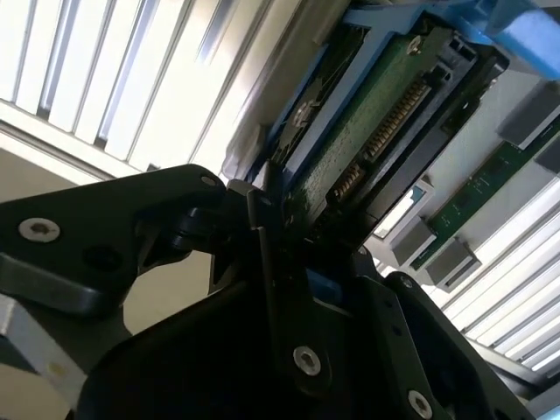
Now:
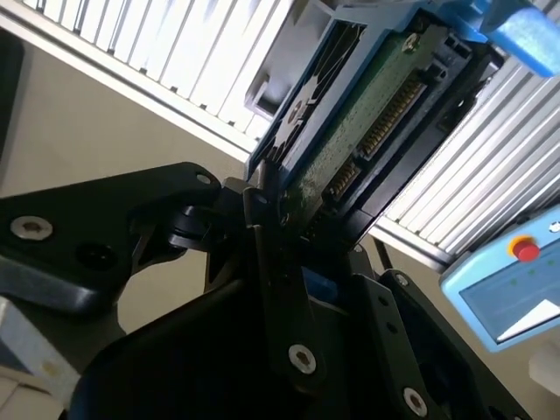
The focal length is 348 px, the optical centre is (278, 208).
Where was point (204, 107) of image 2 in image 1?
hidden
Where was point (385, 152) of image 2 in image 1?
moved
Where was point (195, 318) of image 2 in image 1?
on the gripper
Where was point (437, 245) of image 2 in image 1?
[515, 363]
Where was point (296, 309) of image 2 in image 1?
on the gripper
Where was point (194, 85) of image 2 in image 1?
[131, 138]
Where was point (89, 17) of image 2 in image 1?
out of view
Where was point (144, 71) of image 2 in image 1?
[44, 114]
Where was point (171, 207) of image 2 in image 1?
on the gripper
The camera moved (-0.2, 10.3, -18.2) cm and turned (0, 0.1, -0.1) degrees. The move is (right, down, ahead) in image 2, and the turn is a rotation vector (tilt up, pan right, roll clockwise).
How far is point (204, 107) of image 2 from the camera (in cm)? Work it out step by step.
Match in image 1: hidden, so can't triangulate
Estimated depth ~ 45.0 cm
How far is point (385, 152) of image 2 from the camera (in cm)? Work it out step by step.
Match in image 1: it moved, so can't triangulate
Estimated depth ~ 10.5 cm
